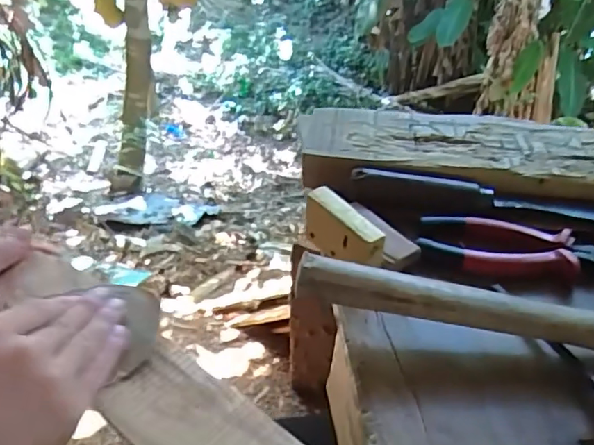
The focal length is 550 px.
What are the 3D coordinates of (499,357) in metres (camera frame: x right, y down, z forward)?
(0.144, 0.096, 0.382)

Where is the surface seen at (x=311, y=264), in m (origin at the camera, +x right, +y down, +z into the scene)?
(0.010, 0.029, 0.382)

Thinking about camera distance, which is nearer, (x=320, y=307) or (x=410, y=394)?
(x=410, y=394)

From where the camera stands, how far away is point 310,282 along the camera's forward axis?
378mm

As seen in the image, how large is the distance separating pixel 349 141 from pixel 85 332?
294 mm

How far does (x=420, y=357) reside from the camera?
38.2 cm

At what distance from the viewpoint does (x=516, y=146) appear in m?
0.54

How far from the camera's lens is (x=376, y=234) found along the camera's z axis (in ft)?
1.35

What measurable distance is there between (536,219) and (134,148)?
89.26 inches

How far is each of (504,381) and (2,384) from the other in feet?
0.98

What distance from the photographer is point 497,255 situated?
444 millimetres

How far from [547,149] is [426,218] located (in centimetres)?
16.2

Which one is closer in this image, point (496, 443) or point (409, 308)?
point (496, 443)

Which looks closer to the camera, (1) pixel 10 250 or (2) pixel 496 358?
(2) pixel 496 358

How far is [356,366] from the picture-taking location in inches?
14.74

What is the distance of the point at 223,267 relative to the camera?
8.430 ft

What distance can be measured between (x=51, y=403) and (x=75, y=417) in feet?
0.06

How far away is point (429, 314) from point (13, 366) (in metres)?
0.25

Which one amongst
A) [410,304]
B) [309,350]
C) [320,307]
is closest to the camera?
[410,304]

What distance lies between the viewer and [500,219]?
0.48m

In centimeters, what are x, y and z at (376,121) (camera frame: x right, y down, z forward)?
(8.4, -10.6, 57.6)

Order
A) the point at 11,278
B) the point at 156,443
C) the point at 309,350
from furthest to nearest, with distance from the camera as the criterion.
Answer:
1. the point at 309,350
2. the point at 11,278
3. the point at 156,443

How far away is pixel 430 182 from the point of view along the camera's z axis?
19.62 inches
